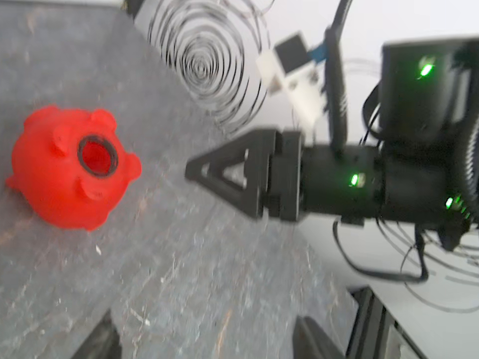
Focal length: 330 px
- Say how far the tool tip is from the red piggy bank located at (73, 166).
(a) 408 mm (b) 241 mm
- (b)
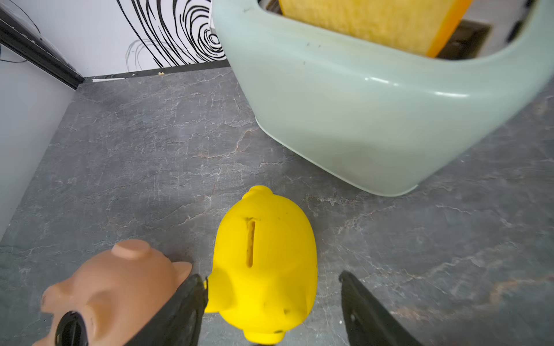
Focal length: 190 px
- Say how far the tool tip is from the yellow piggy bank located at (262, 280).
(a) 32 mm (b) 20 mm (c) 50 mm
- (c)
